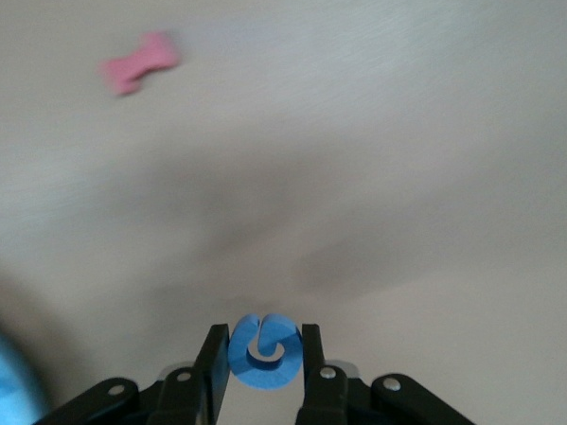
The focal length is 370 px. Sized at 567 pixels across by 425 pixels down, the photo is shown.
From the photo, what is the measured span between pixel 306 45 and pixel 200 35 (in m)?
0.049

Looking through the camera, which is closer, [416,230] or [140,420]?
[140,420]

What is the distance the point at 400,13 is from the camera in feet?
0.539

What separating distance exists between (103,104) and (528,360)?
268 millimetres

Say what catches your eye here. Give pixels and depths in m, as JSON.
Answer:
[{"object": "blue letter", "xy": [263, 351], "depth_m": 0.152}]

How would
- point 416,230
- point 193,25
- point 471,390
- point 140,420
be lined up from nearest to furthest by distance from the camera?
point 140,420
point 193,25
point 416,230
point 471,390

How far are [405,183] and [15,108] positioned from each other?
193mm

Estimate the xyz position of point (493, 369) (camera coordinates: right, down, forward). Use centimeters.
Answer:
(12.3, 9.2, 21.1)

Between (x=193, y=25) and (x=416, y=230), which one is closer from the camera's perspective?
(x=193, y=25)

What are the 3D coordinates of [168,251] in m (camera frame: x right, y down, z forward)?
(-0.060, 0.020, 0.193)

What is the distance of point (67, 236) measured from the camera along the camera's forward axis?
191 millimetres

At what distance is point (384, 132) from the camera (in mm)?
178

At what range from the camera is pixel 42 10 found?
164 mm

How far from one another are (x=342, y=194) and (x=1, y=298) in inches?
7.57

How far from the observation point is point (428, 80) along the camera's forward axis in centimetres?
17.2

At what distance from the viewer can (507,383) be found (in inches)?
8.39

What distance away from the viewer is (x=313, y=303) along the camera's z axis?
0.657 feet

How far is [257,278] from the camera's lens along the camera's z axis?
0.197 m
